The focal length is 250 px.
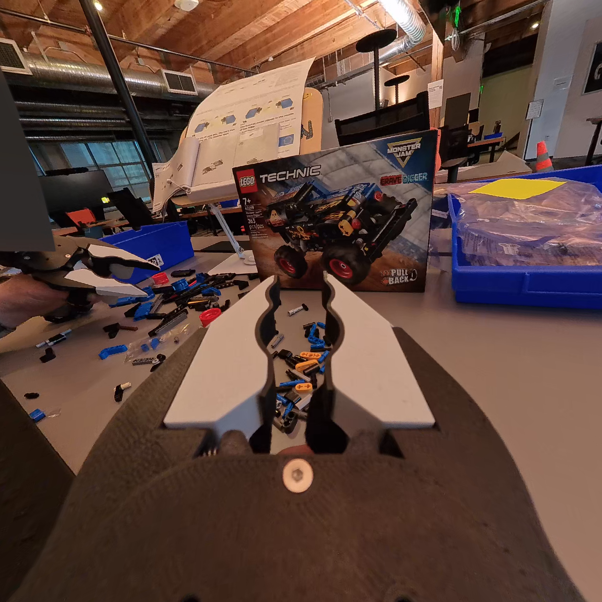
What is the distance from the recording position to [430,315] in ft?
0.972

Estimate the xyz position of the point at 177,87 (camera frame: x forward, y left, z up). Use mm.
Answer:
(4670, 2287, 3951)

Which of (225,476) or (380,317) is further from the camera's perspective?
(380,317)

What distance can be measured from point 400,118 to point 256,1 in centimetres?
476.2

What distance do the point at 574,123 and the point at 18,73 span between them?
8.977m

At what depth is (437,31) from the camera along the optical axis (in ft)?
13.254

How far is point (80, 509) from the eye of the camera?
0.156 feet

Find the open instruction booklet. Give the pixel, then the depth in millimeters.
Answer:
(247,130), 519 millimeters

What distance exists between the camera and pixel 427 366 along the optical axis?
78 millimetres

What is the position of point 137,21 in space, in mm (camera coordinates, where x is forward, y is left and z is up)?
(3665, 2373, 4051)

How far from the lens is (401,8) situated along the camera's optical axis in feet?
11.512

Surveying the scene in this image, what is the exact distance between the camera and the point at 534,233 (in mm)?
281

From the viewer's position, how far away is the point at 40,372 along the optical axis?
33.5cm

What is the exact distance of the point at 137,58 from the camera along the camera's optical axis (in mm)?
4399

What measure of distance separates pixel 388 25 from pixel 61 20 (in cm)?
506.1

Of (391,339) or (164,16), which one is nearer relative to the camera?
(391,339)

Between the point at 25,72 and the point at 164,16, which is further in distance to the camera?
the point at 164,16

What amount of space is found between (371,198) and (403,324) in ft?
0.503
